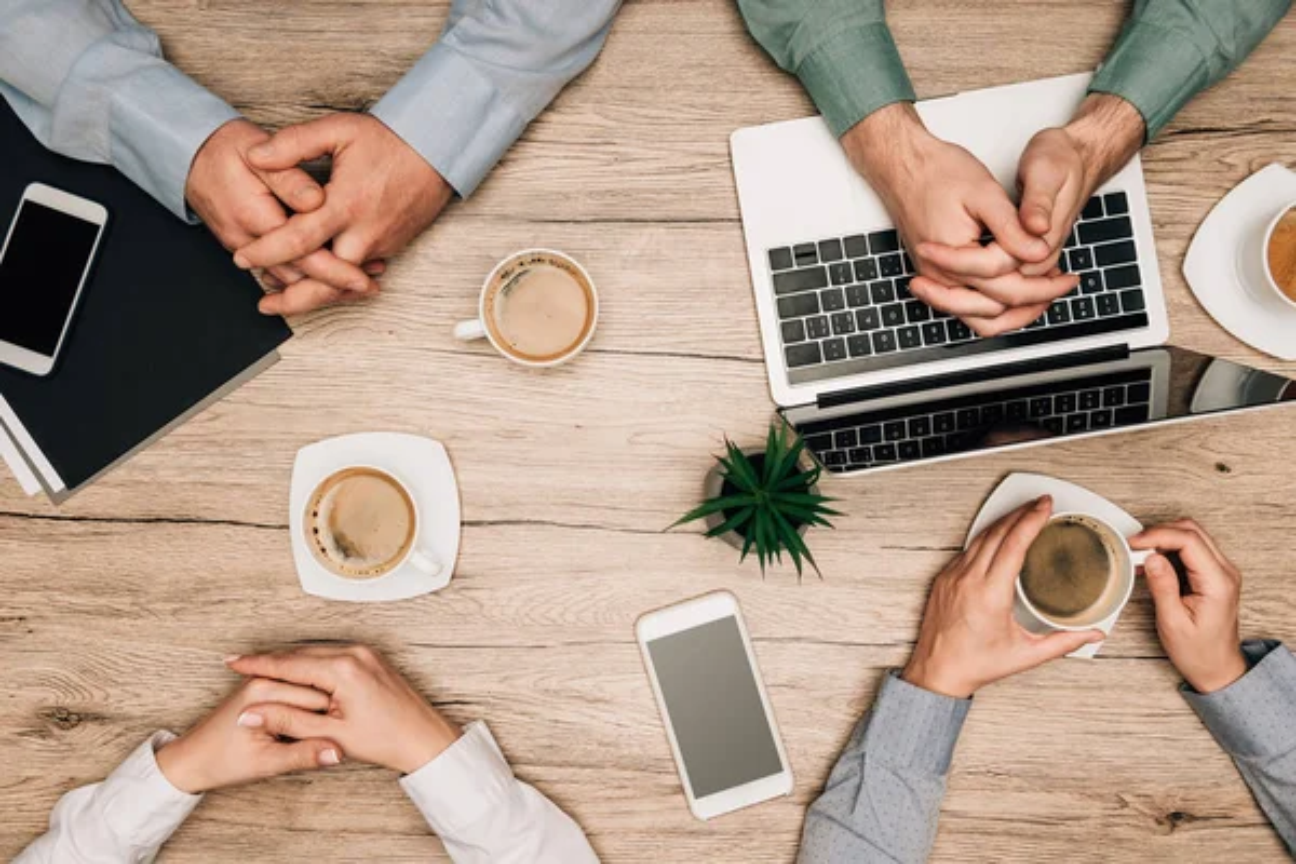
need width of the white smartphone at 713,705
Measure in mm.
It measures about 67 millimeters.
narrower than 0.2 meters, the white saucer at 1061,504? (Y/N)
Y
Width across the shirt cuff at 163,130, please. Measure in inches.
It measures about 3.6 inches.
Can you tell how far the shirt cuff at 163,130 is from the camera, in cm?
The shirt cuff at 163,130 sits about 84.4 centimeters away.
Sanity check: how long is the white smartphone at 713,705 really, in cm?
Around 13.8 centimeters long.
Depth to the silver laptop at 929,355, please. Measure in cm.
I'd say 85.7 centimeters.
